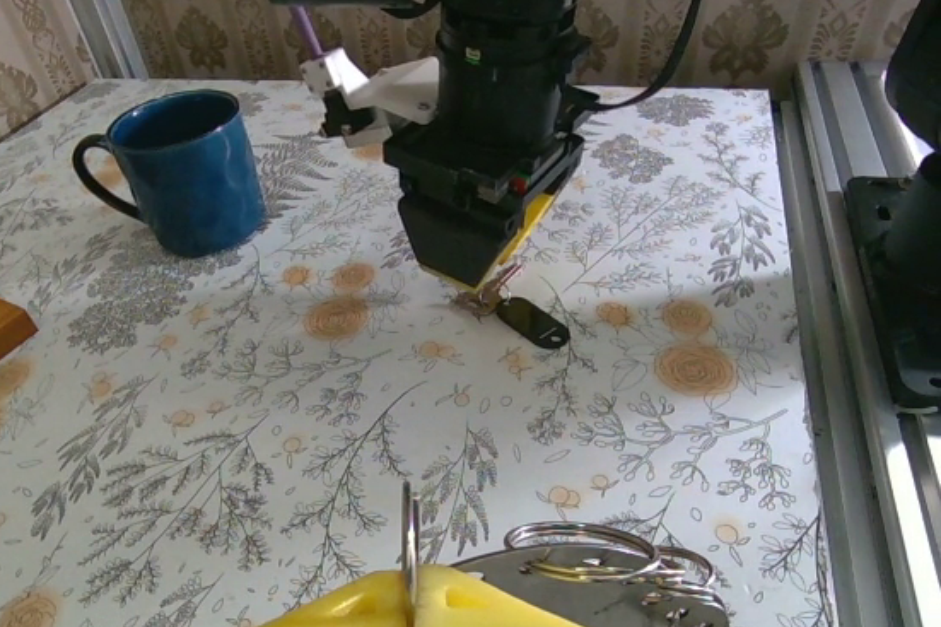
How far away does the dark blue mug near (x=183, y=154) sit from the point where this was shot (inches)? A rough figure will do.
Around 16 in.

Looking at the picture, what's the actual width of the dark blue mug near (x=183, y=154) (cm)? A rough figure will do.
That'd be about 12 cm.

